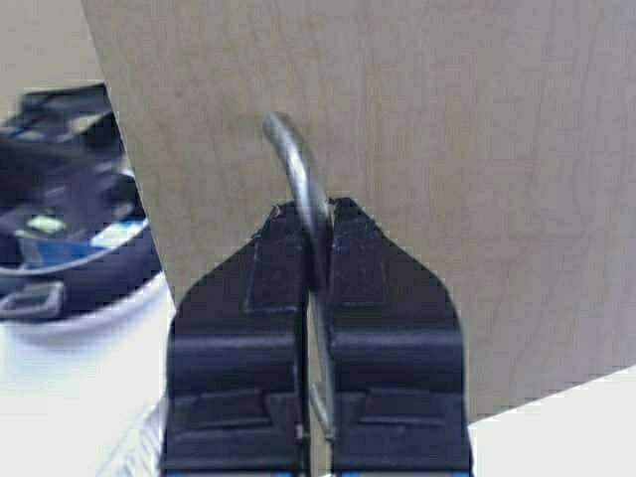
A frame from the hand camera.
Taking depth into account, the surface at [68, 404] and the surface at [617, 459] are 20.1 in apart.
The camera sees the surface at [151, 447] at a depth of 22.8 in.
The surface at [68, 404] is at a depth of 24.7 in.
In camera coordinates, the surface at [617, 459] has a depth of 21.1 in.
The surface at [79, 34] lies at roughly 31.6 in from the camera.
The distance from the surface at [151, 447] to the surface at [89, 264] is 7.9 in.
The estimated depth of the surface at [92, 422] from the camera is 23.9 in.
